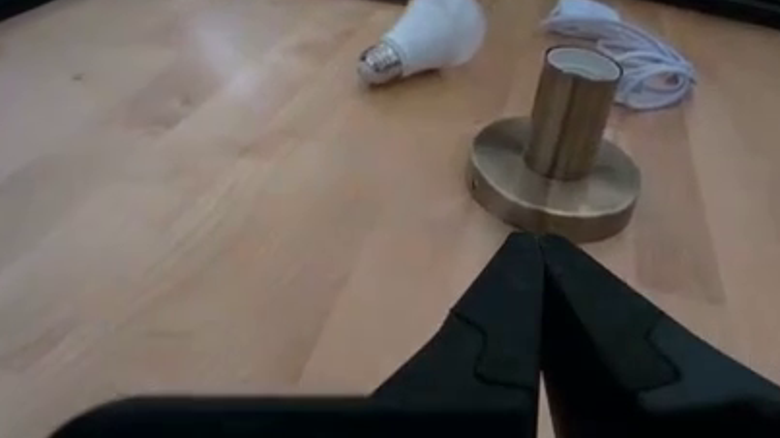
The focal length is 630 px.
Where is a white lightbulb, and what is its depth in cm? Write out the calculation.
Pixel: (436, 37)
Endpoints: (410, 0), (427, 68)
Apparent size = sqrt((427 - 410)^2 + (68 - 0)^2) = 70 px
Actual size: about 5.2 cm
Depth = focal length * actual size / apparent size = 630 * 5.2 / 70 = 46.8 cm
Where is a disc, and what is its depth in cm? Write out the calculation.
Pixel: (577, 210)
Endpoints: (470, 158), (634, 204)
Apparent size = sqrt((634 - 470)^2 + (204 - 158)^2) = 170 px
Actual size: about 9.2 cm
Depth = focal length * actual size / apparent size = 630 * 9.2 / 170 = 34.1 cm
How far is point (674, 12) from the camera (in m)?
0.68
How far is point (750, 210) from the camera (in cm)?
38.4
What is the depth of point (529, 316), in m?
0.07
